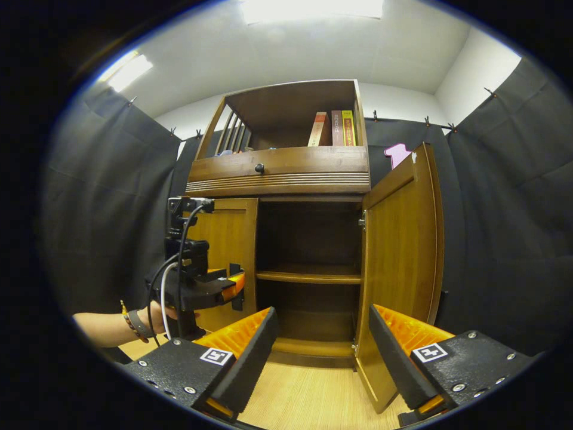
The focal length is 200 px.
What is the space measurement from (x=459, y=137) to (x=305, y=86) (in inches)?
40.62

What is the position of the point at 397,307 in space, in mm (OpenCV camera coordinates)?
(149, 148, 203)

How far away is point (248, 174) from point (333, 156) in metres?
0.252

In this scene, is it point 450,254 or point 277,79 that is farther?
point 277,79

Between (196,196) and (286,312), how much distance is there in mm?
692

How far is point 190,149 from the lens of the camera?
130.0 cm

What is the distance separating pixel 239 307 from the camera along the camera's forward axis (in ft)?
1.483

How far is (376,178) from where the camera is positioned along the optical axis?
923 mm

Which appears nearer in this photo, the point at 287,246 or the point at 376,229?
the point at 376,229

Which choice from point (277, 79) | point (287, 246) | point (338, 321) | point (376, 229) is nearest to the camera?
point (376, 229)

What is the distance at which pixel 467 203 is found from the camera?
700 millimetres

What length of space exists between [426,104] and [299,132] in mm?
1674

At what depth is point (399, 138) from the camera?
0.924 metres

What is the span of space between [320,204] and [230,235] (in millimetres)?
278

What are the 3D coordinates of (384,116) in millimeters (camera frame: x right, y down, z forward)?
(632, -779, 1007)

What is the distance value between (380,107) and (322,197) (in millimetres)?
1706

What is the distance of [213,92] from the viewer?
1.905 m

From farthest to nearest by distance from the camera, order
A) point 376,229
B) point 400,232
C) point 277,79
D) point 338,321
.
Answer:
point 277,79, point 338,321, point 376,229, point 400,232

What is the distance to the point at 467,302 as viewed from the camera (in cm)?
55.7

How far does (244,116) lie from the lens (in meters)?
0.887

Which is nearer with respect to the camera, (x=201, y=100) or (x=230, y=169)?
(x=230, y=169)

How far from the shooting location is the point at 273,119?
35.75 inches

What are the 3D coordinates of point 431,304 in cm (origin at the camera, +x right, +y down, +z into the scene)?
(13.4, 9.9, 12.3)
